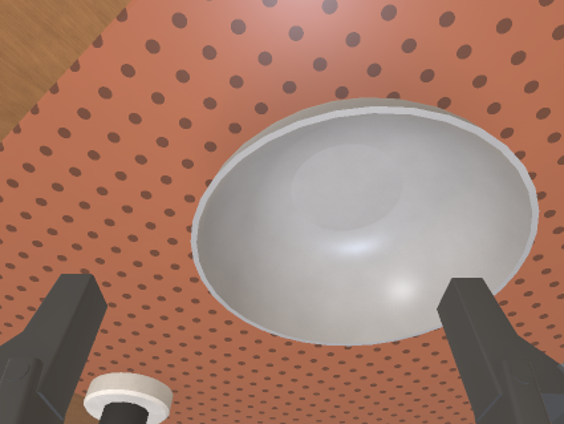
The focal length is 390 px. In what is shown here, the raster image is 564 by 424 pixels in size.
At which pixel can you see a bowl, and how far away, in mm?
(361, 221), 264 mm

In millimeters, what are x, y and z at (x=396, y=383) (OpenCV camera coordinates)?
(121, 180, 428)

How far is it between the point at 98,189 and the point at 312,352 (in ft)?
0.820

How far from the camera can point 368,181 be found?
241mm

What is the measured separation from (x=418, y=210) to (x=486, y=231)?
42 mm

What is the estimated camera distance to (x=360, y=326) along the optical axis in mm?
269

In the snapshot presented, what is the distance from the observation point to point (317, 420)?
49.5cm

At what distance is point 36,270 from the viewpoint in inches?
12.21

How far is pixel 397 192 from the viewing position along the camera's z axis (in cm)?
24.7

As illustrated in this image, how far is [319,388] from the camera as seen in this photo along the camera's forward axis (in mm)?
438

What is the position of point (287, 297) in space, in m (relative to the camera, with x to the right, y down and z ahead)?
(0.004, 0.057, 0.269)

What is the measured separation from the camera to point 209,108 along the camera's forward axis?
214 mm

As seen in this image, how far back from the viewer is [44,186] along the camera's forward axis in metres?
0.253

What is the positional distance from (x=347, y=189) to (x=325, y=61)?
83 millimetres
